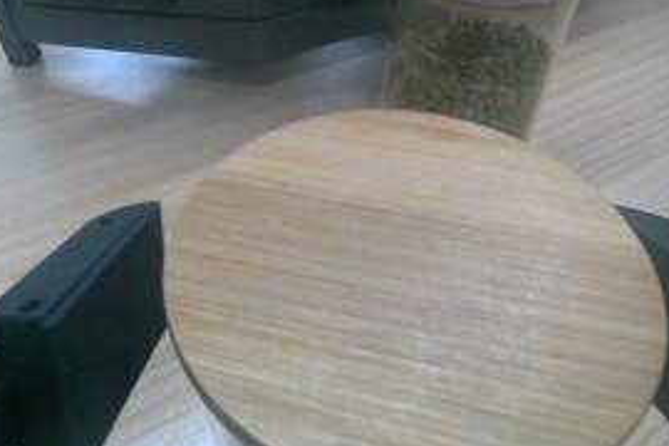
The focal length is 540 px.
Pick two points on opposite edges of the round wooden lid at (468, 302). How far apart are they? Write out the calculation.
Real span ~ 5.6 cm
Edges: (167, 302), (662, 302)
Span in the image = 662 - 167 = 495 px
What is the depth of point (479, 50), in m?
0.178
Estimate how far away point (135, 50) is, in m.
0.254
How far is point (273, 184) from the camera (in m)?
0.075
